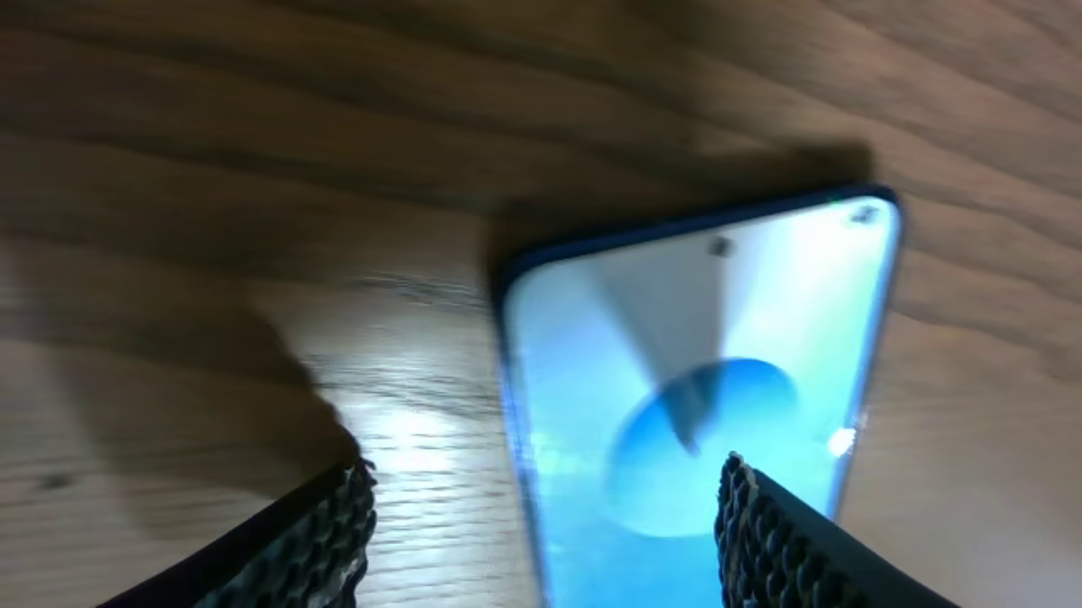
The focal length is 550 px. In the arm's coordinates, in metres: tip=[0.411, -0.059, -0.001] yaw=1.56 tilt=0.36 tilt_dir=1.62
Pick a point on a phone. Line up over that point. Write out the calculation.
Phone: pixel (688, 326)
Where the gripper would land: (531, 481)
Error right in the image ≈ 0.027 m
Error up in the image ≈ 0.028 m
Image right, in the arm's axes = (cos(yaw), sin(yaw)) = (cos(1.56), sin(1.56)) = (0.011, 1.000)
Image up, in the arm's axes = (-sin(yaw), cos(yaw)) = (-1.000, 0.011)
Move = error right × image right + error up × image up = 0.027 × (0.011, 1.000) + 0.028 × (-1.000, 0.011) = (-0.028, 0.027) m
Target = tip + move = (0.411, -0.059) + (-0.028, 0.027) = (0.383, -0.032) m
Length of the move = √((-0.028)² + 0.027²) = 0.039 m
Lined up before moving (within 0.02 m)? 0.039 ≥ 0.02, so no
